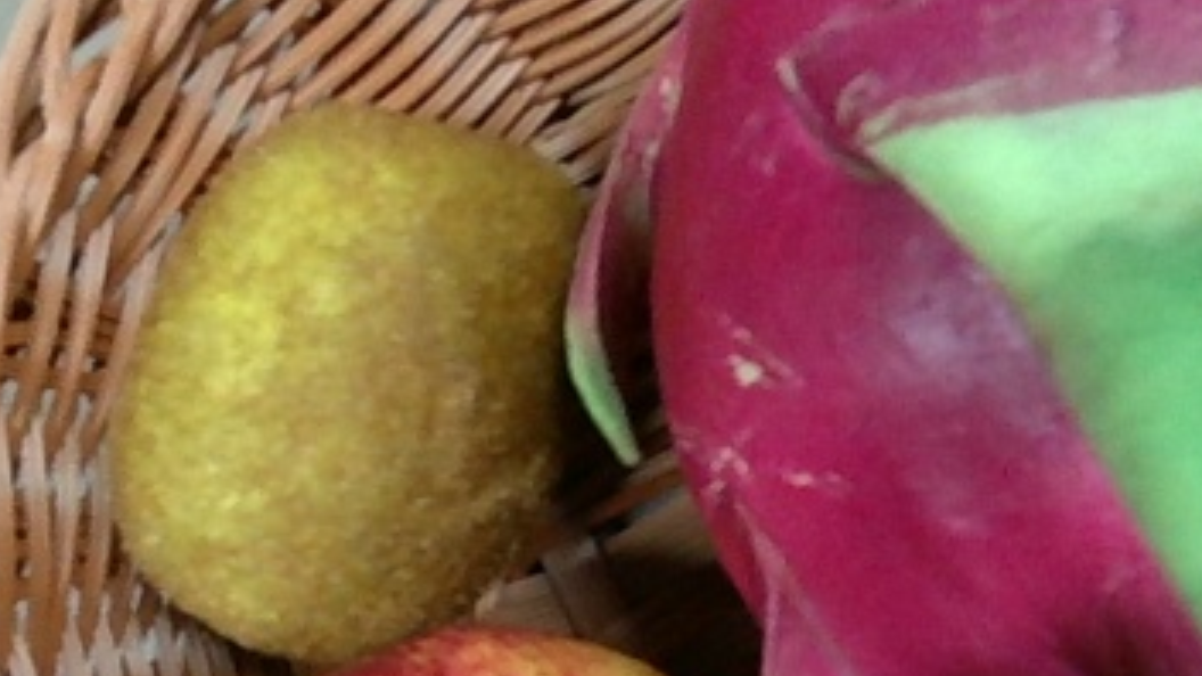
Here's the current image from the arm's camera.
width across the yellowish-brown fruit at pixel (339, 404) - 52 millimeters.
